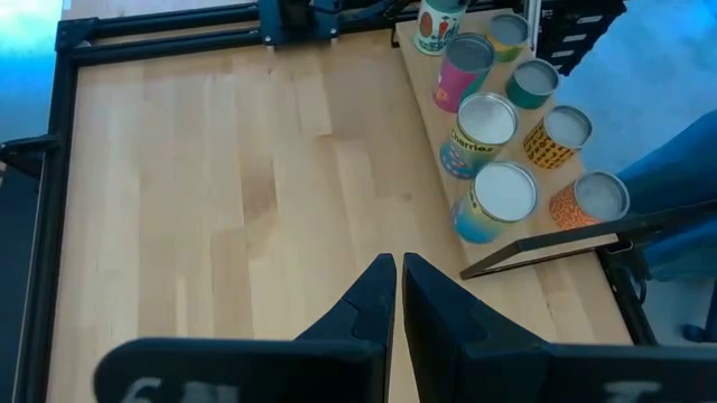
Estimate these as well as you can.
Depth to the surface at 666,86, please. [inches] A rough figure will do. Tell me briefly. From where the picture was taken, the surface at 666,86 is about 64 in away.
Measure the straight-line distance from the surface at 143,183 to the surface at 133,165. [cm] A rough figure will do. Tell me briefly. From the surface at 143,183 to the surface at 133,165 it is 4 cm.
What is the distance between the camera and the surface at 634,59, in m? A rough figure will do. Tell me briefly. From where the picture was taken, the surface at 634,59 is about 1.69 m away.
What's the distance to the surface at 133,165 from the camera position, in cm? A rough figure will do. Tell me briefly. The camera is separated from the surface at 133,165 by 52 cm.
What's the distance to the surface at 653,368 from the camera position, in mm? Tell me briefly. The range from the camera to the surface at 653,368 is 35 mm.
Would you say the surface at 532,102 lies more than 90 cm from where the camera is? No.
